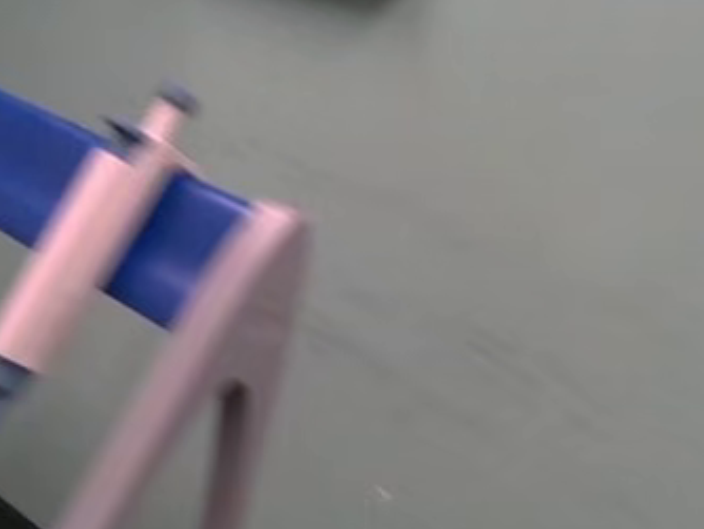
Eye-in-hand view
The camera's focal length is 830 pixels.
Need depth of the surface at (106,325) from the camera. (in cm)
88.9 centimetres
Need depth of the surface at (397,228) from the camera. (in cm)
75.5 centimetres
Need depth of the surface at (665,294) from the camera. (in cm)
64.9 centimetres
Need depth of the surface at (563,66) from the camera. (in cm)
70.8 centimetres
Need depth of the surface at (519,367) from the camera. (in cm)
69.0 centimetres
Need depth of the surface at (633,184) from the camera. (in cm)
67.1 centimetres
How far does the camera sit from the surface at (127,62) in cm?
91.9 centimetres
